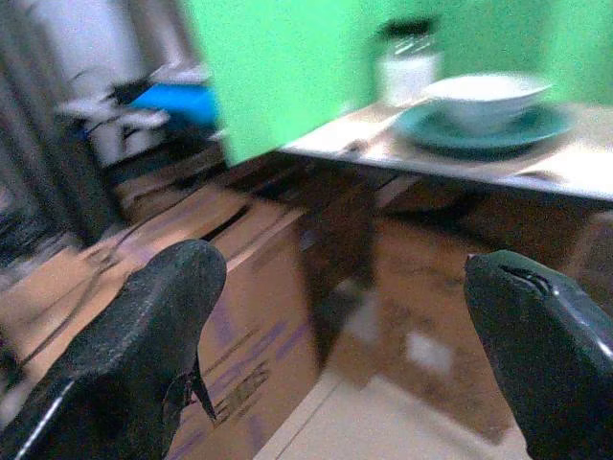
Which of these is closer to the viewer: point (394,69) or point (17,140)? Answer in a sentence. Point (394,69) is nearer.
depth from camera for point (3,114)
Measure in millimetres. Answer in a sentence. It's about 1070 millimetres away.
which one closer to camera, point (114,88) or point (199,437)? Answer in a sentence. The nearer one is point (199,437).
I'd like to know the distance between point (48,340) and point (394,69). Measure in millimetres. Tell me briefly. Best guess: 683 millimetres.
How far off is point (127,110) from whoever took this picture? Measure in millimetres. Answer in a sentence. It's roughly 944 millimetres from the lens.
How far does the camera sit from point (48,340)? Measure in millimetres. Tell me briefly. Looks like 543 millimetres.
